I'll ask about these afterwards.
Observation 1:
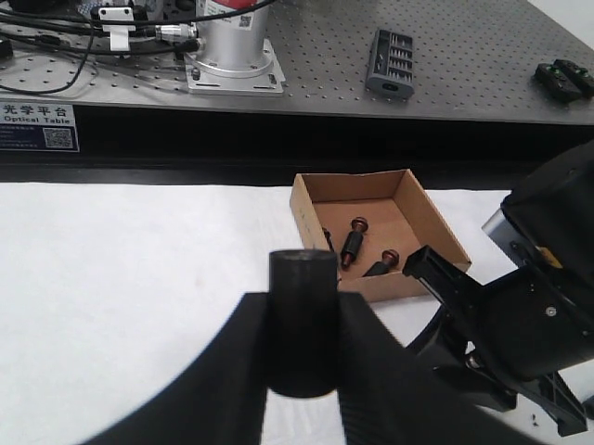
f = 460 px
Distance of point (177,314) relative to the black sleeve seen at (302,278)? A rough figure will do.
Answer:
13 in
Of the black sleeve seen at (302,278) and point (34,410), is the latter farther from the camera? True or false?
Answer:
True
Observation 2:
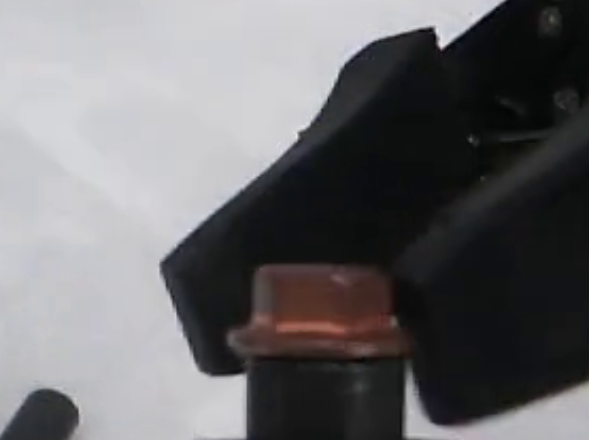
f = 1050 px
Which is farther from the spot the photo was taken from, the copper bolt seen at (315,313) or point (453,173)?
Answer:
Point (453,173)
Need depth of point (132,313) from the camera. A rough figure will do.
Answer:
15 in
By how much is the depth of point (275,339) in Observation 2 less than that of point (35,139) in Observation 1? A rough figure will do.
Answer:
17 in
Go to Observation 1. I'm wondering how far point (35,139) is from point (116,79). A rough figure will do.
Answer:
5 in
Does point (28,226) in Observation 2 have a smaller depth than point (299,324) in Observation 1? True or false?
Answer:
False
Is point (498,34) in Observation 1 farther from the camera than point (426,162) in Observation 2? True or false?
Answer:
True
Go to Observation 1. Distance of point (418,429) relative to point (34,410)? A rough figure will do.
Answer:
15 in
